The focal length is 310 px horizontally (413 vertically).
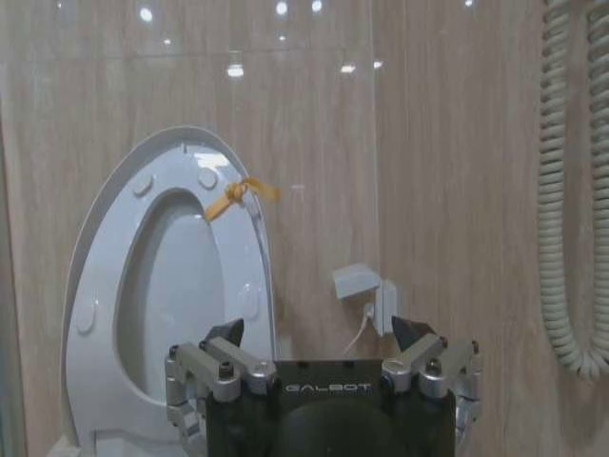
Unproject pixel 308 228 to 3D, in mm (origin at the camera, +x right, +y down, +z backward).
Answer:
(2, -9, -922)

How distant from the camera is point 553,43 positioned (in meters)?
0.300

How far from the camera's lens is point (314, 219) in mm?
922

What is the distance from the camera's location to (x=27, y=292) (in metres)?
0.859

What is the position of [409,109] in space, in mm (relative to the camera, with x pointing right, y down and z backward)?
(218, -199, -659)

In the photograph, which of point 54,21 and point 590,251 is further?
point 54,21

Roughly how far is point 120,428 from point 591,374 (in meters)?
0.663

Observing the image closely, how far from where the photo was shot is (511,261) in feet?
1.201

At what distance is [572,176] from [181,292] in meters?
0.624

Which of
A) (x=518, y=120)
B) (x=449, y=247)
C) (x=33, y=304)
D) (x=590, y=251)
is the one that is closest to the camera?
(x=590, y=251)

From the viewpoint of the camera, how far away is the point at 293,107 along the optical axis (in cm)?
90.8

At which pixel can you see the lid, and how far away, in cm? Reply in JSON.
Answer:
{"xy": [182, 276], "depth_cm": 63.0}

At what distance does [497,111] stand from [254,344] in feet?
1.475

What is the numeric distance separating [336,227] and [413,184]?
311 millimetres

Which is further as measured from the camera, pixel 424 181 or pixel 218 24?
pixel 218 24

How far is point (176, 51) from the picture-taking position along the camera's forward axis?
0.882 metres

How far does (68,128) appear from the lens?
871 millimetres

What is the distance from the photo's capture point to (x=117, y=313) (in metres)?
0.572
